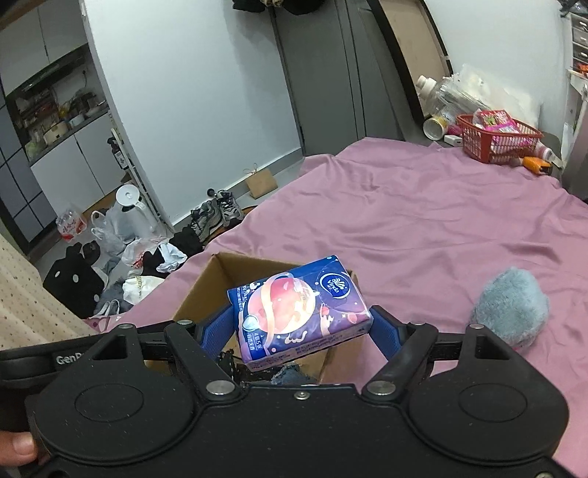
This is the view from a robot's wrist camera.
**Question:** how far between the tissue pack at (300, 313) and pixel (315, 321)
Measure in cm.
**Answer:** 0.9 centimeters

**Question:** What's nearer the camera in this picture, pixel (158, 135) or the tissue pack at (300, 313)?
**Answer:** the tissue pack at (300, 313)

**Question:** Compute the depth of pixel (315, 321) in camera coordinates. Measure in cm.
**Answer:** 12.3 centimeters

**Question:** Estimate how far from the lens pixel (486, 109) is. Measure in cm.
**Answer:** 53.5 centimeters

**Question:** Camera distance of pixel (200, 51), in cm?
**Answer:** 99.8 centimeters

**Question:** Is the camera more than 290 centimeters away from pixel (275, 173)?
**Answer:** no

